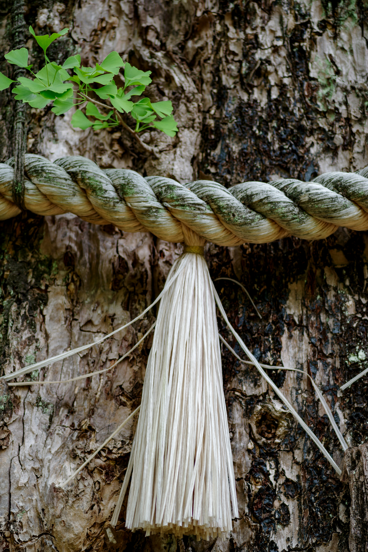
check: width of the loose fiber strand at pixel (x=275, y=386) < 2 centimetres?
Yes
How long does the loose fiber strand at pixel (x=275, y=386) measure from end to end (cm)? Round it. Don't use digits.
Thirty-four centimetres
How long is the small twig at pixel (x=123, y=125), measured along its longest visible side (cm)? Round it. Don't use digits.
Seventeen centimetres
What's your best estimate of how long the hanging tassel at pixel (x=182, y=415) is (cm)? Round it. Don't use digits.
Forty-three centimetres
